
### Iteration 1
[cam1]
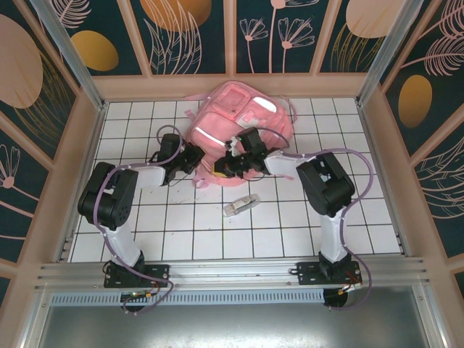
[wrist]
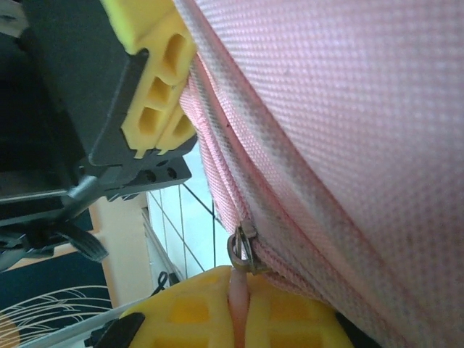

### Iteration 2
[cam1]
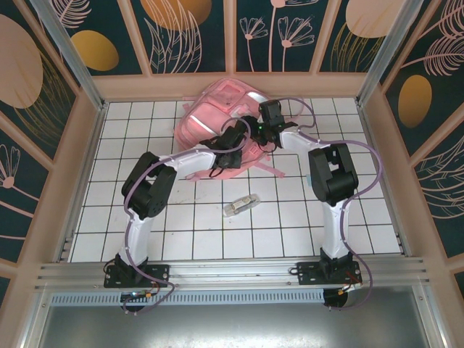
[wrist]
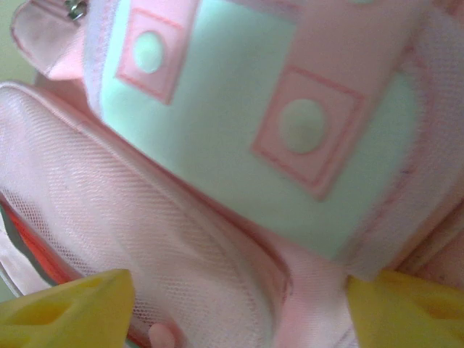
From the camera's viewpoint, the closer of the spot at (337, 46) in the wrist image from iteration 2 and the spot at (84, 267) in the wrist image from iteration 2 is the spot at (337, 46) in the wrist image from iteration 2.
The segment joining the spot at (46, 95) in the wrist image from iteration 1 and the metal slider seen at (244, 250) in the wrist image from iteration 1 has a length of 87 mm.
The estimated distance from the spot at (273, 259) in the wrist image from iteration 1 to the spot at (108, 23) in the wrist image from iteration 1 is 76 mm.
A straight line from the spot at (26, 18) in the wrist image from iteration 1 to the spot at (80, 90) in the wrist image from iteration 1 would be 32 mm long.
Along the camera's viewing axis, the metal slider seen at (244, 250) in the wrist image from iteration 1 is 79 mm out.
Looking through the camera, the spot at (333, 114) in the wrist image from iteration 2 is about 70 mm away.
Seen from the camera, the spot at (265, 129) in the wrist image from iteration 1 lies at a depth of 66 mm.
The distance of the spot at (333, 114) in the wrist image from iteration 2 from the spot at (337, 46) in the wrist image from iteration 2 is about 16 mm.
